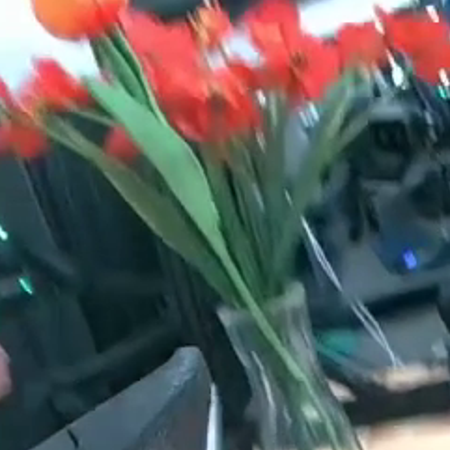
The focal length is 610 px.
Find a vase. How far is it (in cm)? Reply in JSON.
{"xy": [310, 449], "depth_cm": 31.5}
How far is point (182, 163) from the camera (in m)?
0.244
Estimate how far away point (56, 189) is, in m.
2.769
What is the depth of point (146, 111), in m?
0.229
